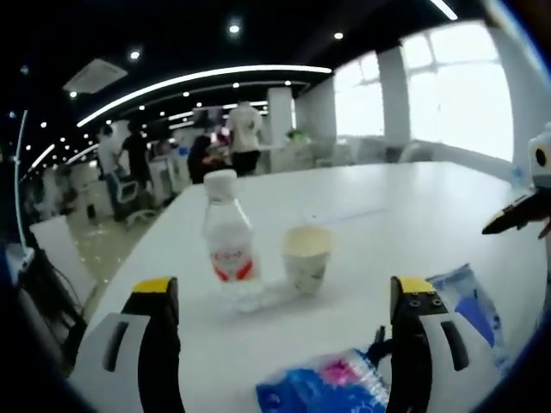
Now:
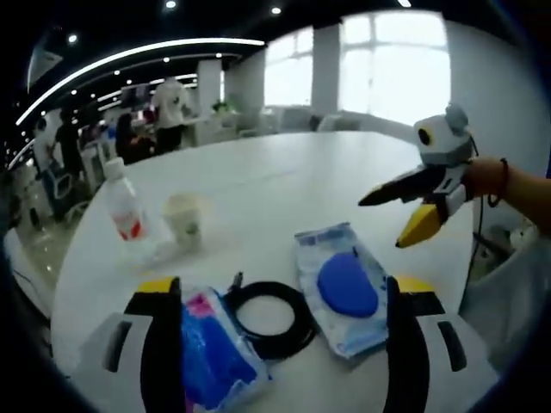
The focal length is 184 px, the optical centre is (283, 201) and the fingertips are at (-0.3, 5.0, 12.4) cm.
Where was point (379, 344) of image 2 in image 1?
out of view
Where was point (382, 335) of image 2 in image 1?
out of view
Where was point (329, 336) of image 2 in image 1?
out of view
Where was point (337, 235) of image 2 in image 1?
[460, 278]
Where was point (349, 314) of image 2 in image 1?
out of view
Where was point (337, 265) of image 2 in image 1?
[464, 311]
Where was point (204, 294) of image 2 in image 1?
[346, 359]
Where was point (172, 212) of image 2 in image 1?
[302, 254]
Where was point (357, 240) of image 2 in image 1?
[476, 282]
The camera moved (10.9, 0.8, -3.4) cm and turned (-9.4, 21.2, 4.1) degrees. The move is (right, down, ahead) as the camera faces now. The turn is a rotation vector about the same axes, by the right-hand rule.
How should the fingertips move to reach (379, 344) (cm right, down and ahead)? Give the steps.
In image 1: out of view, so can't triangulate
Depth ~ 13.0 cm
Right of the camera ~ 10.4 cm
Down from the camera ~ 15.4 cm
From the fingertips = (right, down, depth) - fingertips = (10.4, 15.4, 13.0) - (-0.3, 5.0, 12.4) = (10.7, 10.4, 0.6) cm
Is that point where the fingertips would close? no
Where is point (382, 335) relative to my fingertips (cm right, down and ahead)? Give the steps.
In image 1: out of view, so can't triangulate
Depth ~ 14.3 cm
Right of the camera ~ 11.3 cm
Down from the camera ~ 15.2 cm
From the fingertips = (right, down, depth) - fingertips = (11.3, 15.2, 14.3) - (-0.3, 5.0, 12.4) = (11.6, 10.2, 1.9) cm
Is that point where the fingertips would close? no
